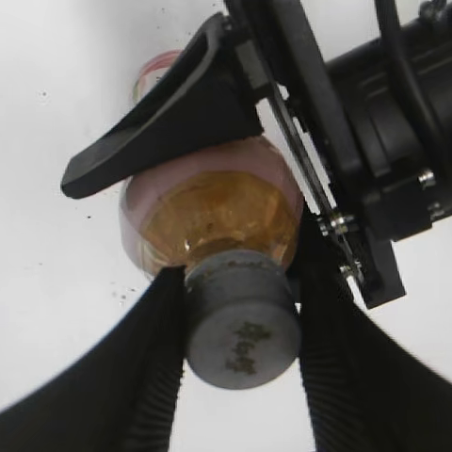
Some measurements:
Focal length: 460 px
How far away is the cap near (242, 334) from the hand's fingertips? roughly 1.8 centimeters
